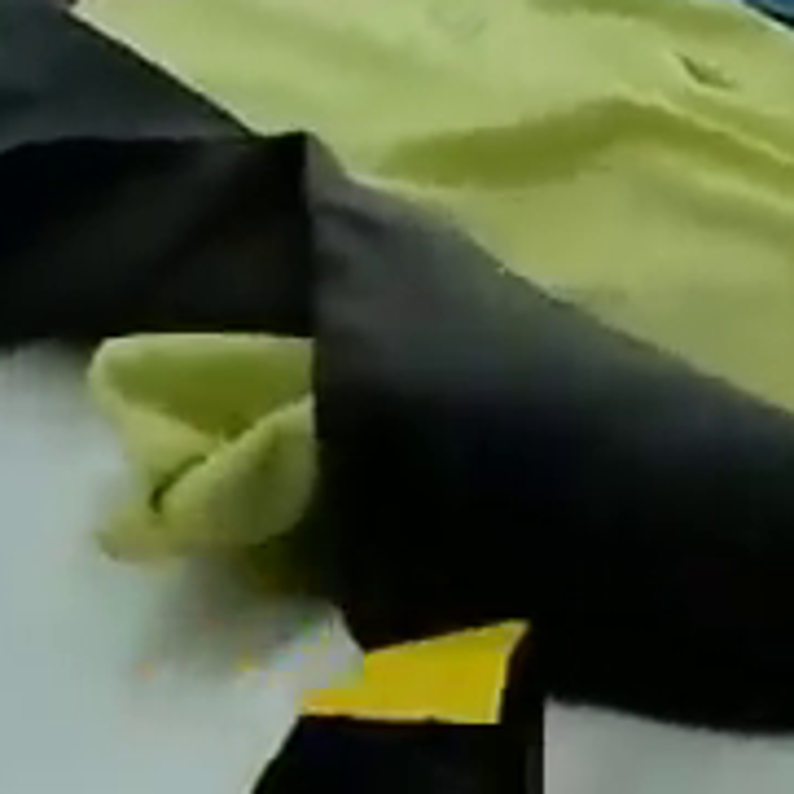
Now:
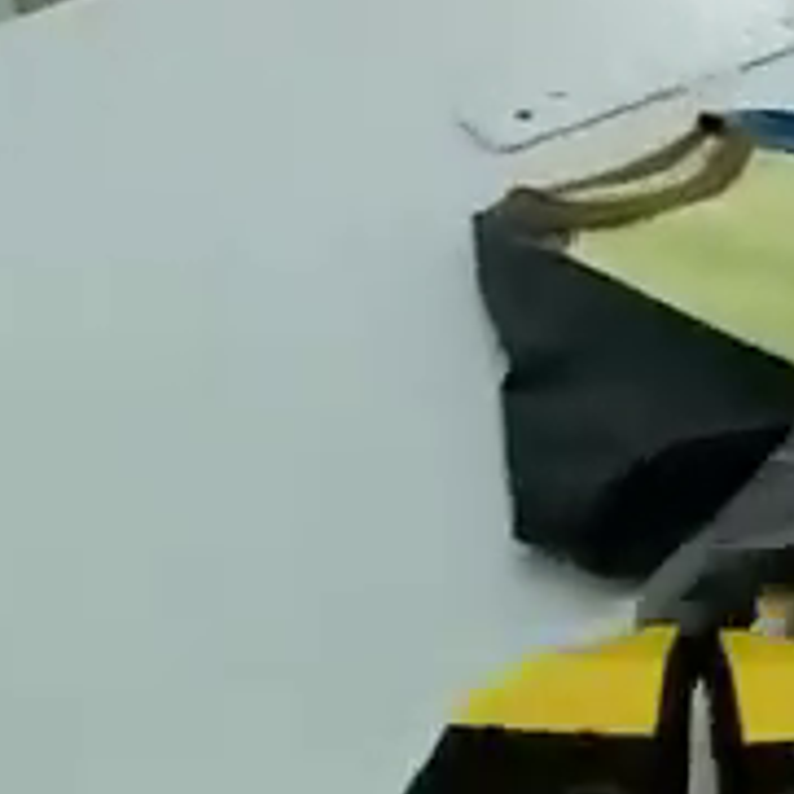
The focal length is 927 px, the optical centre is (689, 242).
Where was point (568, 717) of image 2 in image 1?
on the gripper
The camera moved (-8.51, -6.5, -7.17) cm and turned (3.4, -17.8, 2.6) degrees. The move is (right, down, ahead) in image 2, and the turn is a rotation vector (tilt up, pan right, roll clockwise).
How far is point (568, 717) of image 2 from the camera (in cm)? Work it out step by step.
Same point in image 1: it moves with the camera, so can't triangulate
Depth ~ 9.5 cm
